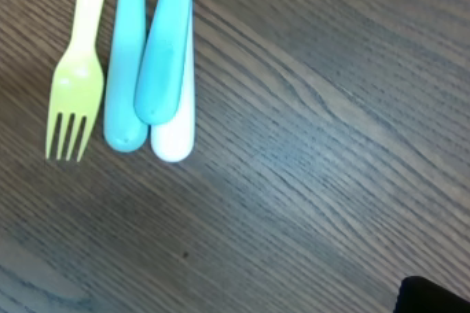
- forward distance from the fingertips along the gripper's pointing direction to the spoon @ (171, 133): 130 mm
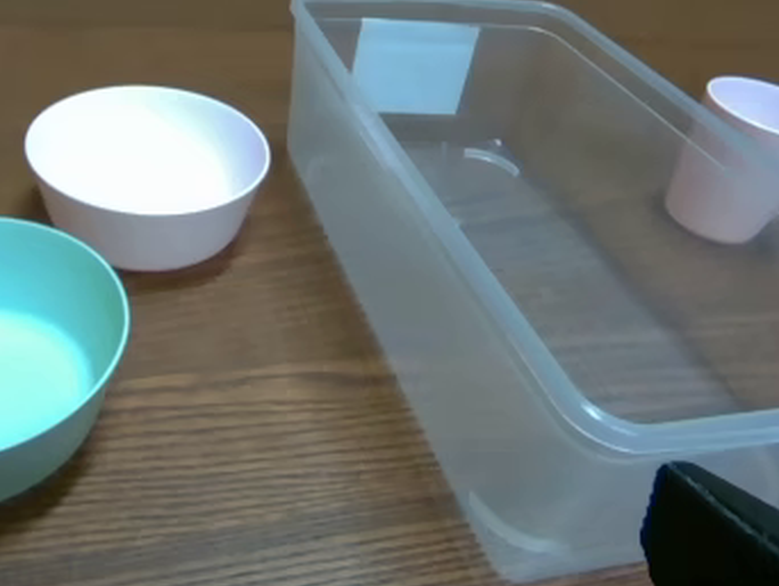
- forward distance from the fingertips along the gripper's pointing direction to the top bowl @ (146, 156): 320 mm
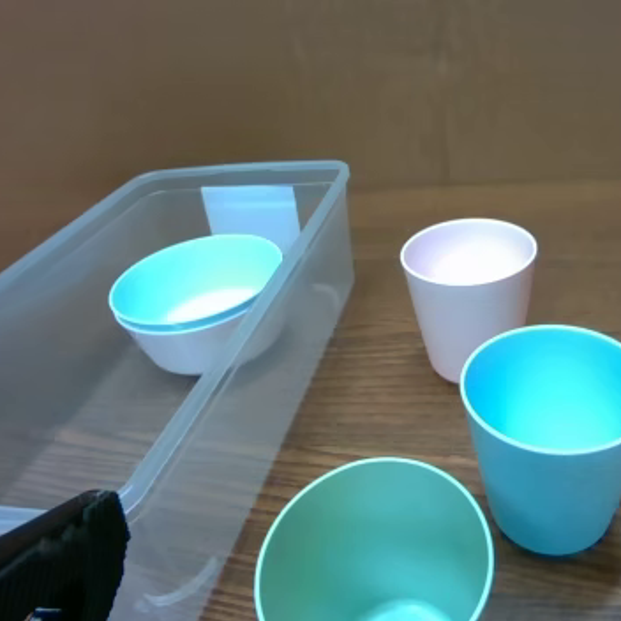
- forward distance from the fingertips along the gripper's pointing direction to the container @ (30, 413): 227 mm
